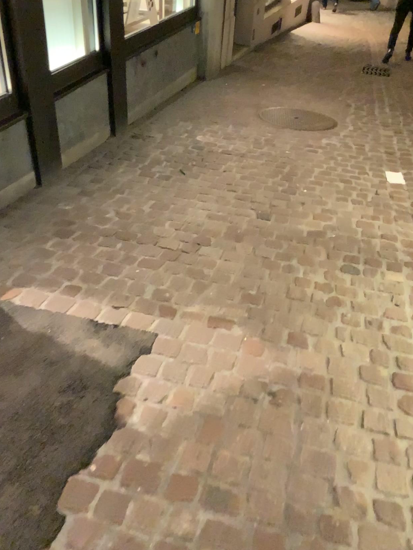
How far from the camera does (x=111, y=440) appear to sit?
1.53 m

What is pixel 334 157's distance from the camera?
3.93 metres

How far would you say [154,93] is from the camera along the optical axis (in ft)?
15.2

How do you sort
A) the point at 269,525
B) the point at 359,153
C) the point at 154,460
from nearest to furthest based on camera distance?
the point at 269,525 < the point at 154,460 < the point at 359,153

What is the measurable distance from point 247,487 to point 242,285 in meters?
1.03

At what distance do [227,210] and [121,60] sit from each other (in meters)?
1.59

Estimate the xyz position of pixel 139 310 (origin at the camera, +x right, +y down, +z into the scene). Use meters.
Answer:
(-0.26, 0.14, 2.09)

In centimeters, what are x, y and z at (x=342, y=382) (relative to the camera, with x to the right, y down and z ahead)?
(47, 37, 184)

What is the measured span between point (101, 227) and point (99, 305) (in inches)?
27.1

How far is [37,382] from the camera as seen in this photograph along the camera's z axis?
66.8 inches

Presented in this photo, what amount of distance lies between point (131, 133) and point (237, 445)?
3.02 metres

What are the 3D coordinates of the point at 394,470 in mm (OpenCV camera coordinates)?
(542, 563, 1527)

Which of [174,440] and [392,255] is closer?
[174,440]

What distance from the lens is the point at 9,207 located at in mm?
2772

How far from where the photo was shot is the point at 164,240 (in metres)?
2.61

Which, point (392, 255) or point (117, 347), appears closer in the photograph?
point (117, 347)

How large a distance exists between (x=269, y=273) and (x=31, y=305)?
105 cm

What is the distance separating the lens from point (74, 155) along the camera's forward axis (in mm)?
3436

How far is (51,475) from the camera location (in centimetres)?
141

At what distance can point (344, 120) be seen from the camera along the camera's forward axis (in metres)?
4.83

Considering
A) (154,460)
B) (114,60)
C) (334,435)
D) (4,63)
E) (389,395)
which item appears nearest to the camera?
(154,460)

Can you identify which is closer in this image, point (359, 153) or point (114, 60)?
point (114, 60)

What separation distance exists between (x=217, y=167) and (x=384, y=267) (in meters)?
1.42
